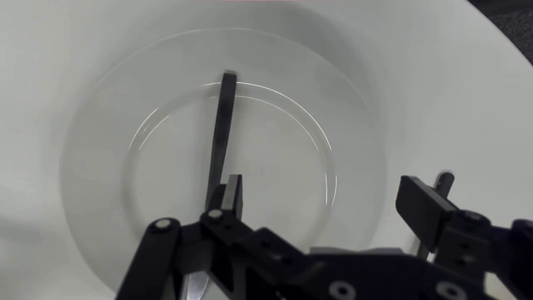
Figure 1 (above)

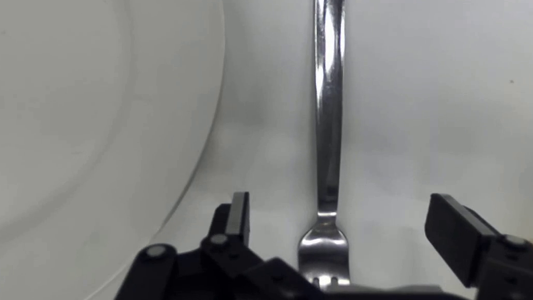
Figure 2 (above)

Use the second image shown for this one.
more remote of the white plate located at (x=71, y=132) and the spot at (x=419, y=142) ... the spot at (x=419, y=142)
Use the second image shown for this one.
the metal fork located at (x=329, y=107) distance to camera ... 17.6 cm
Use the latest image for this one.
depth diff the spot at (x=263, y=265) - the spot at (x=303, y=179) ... -8.1 cm
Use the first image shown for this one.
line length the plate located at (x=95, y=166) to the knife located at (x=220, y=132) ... 10.0 cm
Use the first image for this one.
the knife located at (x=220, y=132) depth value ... 21.9 cm
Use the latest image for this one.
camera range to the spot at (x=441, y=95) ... 18.3 cm
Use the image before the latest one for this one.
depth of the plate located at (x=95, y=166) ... 22.0 cm
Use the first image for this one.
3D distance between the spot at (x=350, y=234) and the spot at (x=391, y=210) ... 5.3 cm
